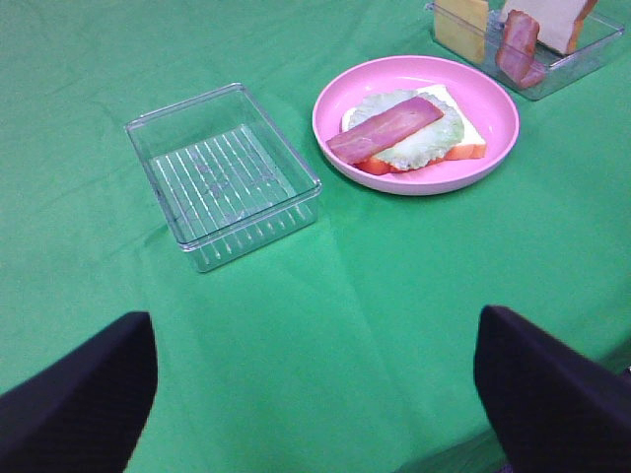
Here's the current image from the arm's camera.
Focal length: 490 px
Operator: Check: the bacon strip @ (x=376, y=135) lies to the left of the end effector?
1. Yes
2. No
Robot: 2.
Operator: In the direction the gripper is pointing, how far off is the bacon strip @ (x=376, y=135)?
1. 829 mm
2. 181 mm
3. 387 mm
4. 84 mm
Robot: 3.
